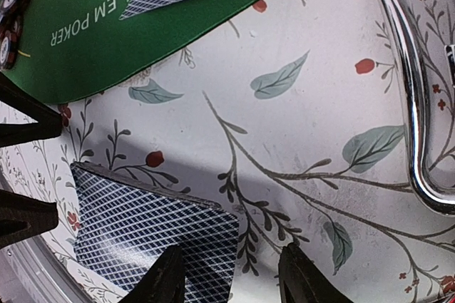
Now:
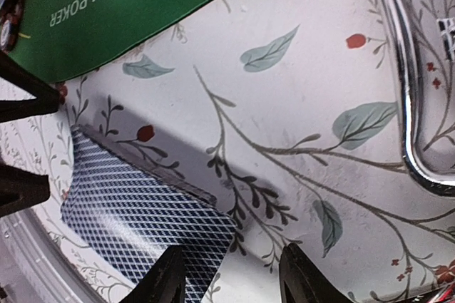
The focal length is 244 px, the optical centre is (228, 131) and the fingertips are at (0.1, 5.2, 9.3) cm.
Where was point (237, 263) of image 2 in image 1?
[250, 283]
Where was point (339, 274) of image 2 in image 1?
[349, 290]
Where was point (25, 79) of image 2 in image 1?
[26, 103]
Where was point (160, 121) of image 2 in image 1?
[169, 147]
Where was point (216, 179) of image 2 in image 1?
[228, 204]
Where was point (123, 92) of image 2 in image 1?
[129, 117]
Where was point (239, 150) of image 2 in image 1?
[251, 175]
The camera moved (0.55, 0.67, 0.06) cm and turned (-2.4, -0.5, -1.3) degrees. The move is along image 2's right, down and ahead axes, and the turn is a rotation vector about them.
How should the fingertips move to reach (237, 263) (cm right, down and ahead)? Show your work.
Same point in image 1: (250, 283)
Lens distortion: too large to triangulate
Depth ~ 10.3 cm
Right of the camera ~ 0.4 cm
Down from the camera ~ 6.2 cm
From the fingertips = (right, down, depth) - fingertips = (0.4, 6.2, 10.3) - (0.1, 5.2, 9.3) = (0.3, 1.0, 1.0) cm
If I closed now, would that point be between the fingertips? maybe
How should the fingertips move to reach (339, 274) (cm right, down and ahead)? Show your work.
Same point in image 1: (349, 290)
Lens distortion: too large to triangulate
Depth ~ 8.7 cm
Right of the camera ~ 4.9 cm
Down from the camera ~ 6.3 cm
From the fingertips = (right, down, depth) - fingertips = (4.9, 6.3, 8.7) - (0.1, 5.2, 9.3) = (4.8, 1.1, -0.6) cm
If I closed now, would that point be between the fingertips? maybe
